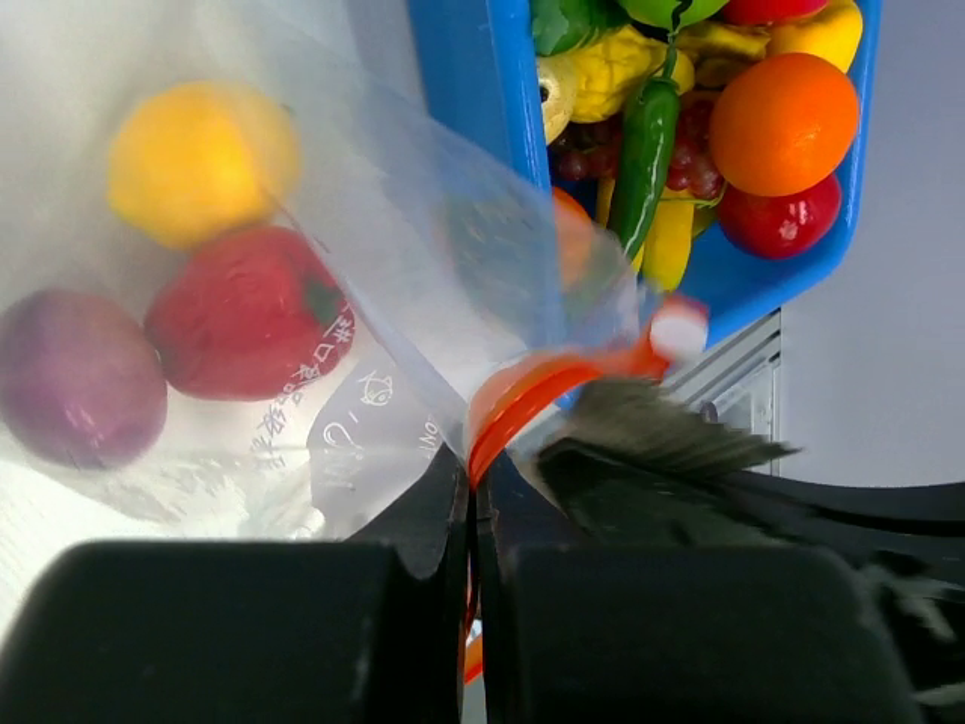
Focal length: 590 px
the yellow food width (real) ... 6.6 centimeters
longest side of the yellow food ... 9.4 centimeters
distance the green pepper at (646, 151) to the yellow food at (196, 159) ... 24.4 centimeters
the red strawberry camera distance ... 27.9 centimeters
